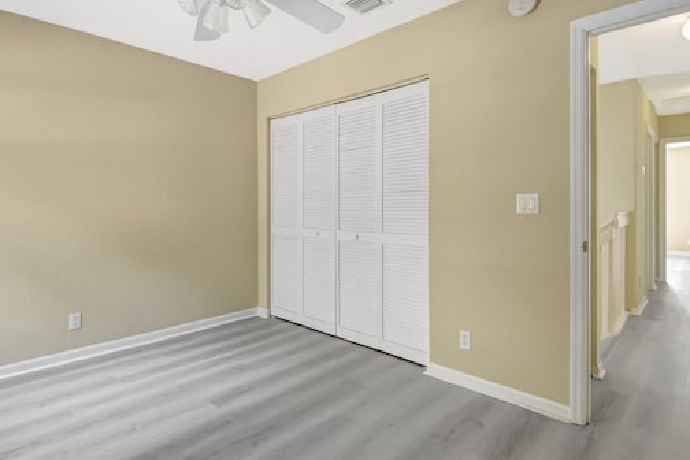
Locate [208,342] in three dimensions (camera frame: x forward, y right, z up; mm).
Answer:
(3321, -1177, -963)

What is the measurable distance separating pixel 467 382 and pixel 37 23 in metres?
3.89

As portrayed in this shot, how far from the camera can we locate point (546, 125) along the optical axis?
2217 mm

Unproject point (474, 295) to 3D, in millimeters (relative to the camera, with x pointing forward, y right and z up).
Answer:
(2573, 828, -412)

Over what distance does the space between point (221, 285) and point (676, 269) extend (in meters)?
7.81

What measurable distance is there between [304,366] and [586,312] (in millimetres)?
1836

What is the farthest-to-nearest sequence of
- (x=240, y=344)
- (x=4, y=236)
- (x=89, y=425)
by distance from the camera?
(x=240, y=344)
(x=4, y=236)
(x=89, y=425)

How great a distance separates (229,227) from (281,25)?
2.01 meters

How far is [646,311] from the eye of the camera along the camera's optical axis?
4450 mm

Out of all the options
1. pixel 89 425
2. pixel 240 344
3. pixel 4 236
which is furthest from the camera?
pixel 240 344

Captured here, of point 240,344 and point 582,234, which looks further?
point 240,344

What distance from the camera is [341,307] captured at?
3.49 meters

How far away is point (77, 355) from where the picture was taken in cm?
291

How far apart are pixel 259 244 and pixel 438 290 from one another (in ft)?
7.01

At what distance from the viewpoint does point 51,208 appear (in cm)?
273

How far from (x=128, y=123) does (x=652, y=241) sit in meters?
6.54

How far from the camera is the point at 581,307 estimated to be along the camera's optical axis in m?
2.17

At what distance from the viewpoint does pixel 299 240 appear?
3.83 m

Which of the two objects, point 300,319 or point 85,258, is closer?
point 85,258

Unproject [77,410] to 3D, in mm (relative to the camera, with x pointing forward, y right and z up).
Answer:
(2227, -1558, -1041)

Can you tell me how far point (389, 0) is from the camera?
2.45m

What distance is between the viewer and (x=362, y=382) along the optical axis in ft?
8.73

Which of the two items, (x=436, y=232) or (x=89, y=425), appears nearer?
(x=89, y=425)
